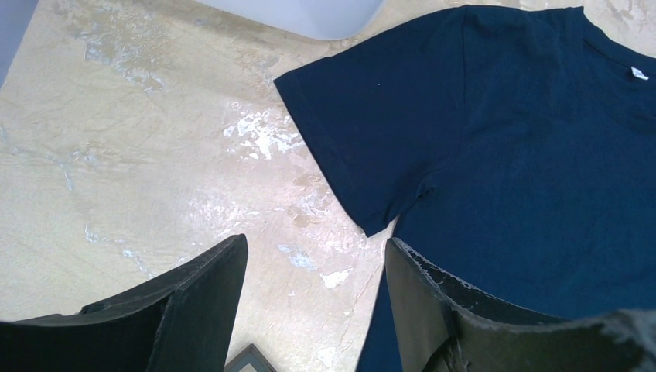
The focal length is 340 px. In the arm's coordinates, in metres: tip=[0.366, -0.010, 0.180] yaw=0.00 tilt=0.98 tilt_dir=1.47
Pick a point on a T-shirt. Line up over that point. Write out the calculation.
T-shirt: at (474, 120)
Going straight down, the gripper lands at: (295, 237)
Error right in the picture ≈ 0.183 m
Error up in the picture ≈ 0.120 m
Picture right, in the arm's axes = (cos(yaw), sin(yaw)) = (cos(0.00), sin(0.00)) = (1.000, 0.000)
Picture up, in the arm's axes = (-sin(yaw), cos(yaw)) = (0.000, 1.000)
Move = error right × picture right + error up × picture up = 0.183 × (1.000, 0.000) + 0.120 × (0.000, 1.000) = (0.183, 0.120) m
Goal = tip + move = (0.366, -0.010) + (0.183, 0.120) = (0.549, 0.110) m
Distance to move = √(0.183² + 0.120²) = 0.219 m
Lined up before moving (within 0.02 m)? 0.219 ≥ 0.02, so no
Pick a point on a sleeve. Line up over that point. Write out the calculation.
Sleeve: at (374, 101)
Going straight down, the gripper lands at: (295, 237)
Error right in the picture ≈ 0.075 m
Error up in the picture ≈ 0.134 m
Picture right, in the arm's axes = (cos(yaw), sin(yaw)) = (cos(0.00), sin(0.00)) = (1.000, 0.000)
Picture up, in the arm's axes = (-sin(yaw), cos(yaw)) = (0.000, 1.000)
Move = error right × picture right + error up × picture up = 0.075 × (1.000, 0.000) + 0.134 × (0.000, 1.000) = (0.075, 0.134) m
Goal = tip + move = (0.366, -0.010) + (0.075, 0.134) = (0.441, 0.124) m
Distance to move = √(0.075² + 0.134²) = 0.154 m
Lined up before moving (within 0.02 m)? 0.154 ≥ 0.02, so no
